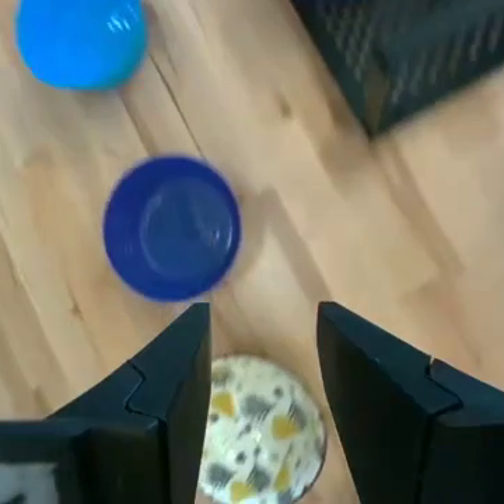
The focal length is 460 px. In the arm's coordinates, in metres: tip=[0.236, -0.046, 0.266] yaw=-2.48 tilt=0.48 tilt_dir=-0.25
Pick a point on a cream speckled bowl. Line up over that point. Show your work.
Cream speckled bowl: at (255, 422)
Where the gripper would land: (347, 276)
Error right in the image ≈ -0.074 m
Error up in the image ≈ -0.123 m
Image right, in the arm's axes = (cos(yaw), sin(yaw)) = (cos(-2.48), sin(-2.48)) = (-0.789, -0.614)
Image up, in the arm's axes = (-sin(yaw), cos(yaw)) = (0.614, -0.789)
Move = error right × image right + error up × image up = -0.074 × (-0.789, -0.614) + (-0.123) × (0.614, -0.789) = (-0.017, 0.142) m
New position = tip + move = (0.236, -0.046) + (-0.017, 0.142) = (0.219, 0.096) m
Length of the move = √((-0.017)² + 0.142²) = 0.143 m
Lined up to begin with (within 0.02 m)? 0.143 ≥ 0.02, so no
